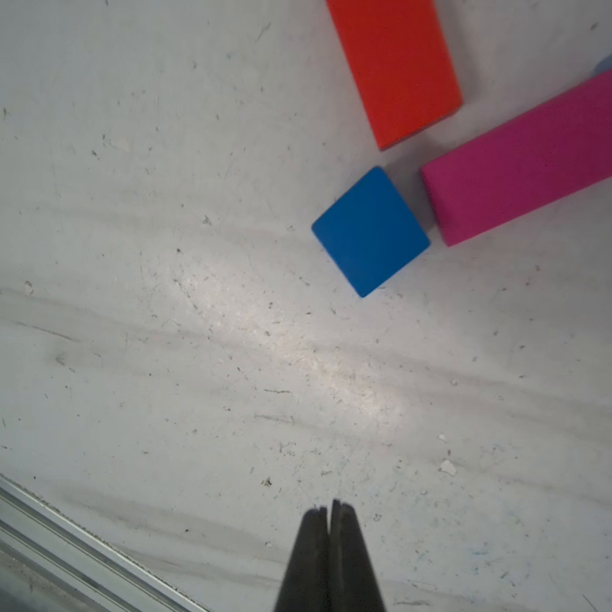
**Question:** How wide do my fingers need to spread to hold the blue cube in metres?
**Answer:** 0.030 m

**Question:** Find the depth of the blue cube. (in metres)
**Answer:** 0.123 m

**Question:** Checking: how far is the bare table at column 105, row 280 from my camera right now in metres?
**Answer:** 0.178 m

